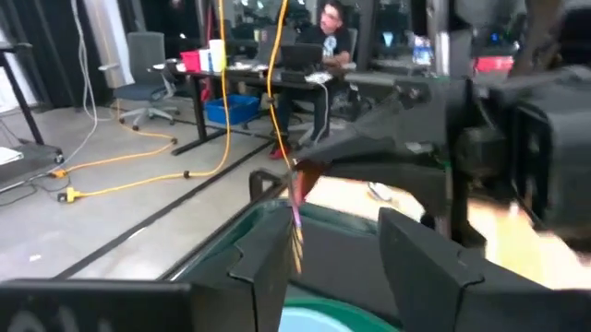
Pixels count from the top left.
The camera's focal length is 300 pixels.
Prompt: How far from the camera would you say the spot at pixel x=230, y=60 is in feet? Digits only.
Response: 8.0

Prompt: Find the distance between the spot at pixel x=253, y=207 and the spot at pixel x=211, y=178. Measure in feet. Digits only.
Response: 6.5

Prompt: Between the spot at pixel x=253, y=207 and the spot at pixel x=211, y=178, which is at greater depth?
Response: spot at pixel x=211, y=178

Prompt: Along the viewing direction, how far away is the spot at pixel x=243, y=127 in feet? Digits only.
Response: 11.2

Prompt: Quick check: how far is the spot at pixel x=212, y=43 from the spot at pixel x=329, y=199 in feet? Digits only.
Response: 6.6

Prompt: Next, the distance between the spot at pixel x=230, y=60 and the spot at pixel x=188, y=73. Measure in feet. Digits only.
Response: 1.1

